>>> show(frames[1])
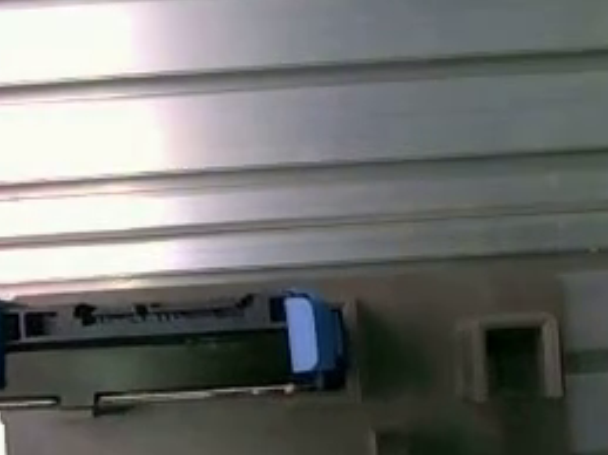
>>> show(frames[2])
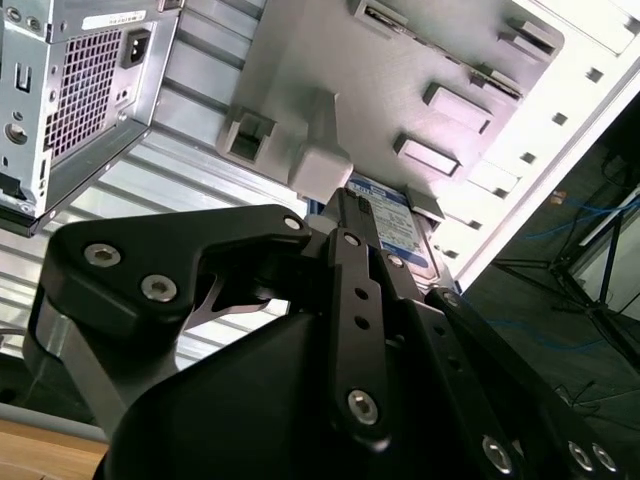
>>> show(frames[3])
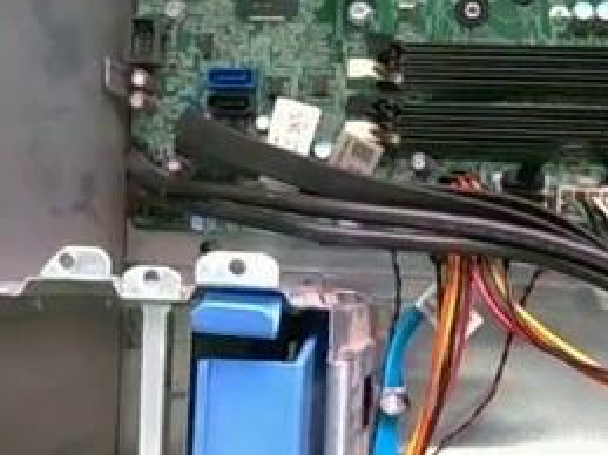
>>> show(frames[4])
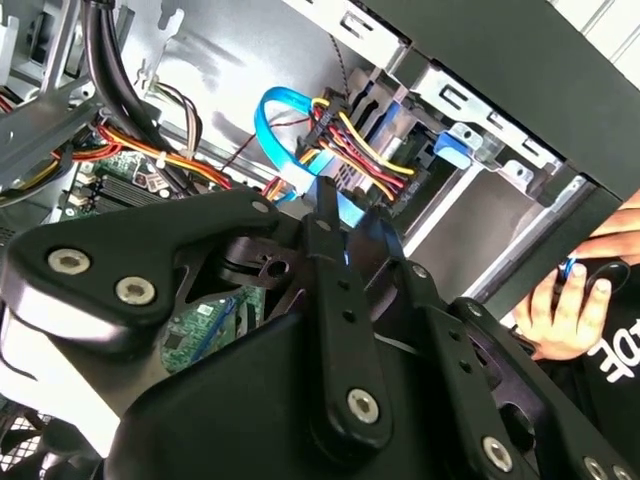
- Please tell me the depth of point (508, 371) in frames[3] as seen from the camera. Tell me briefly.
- The camera is 333 millimeters from point (508, 371) in frames[3].
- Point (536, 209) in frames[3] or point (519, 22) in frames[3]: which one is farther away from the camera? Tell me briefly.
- Point (519, 22) in frames[3].
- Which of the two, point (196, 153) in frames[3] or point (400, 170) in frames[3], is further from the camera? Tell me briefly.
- That would be point (400, 170) in frames[3].
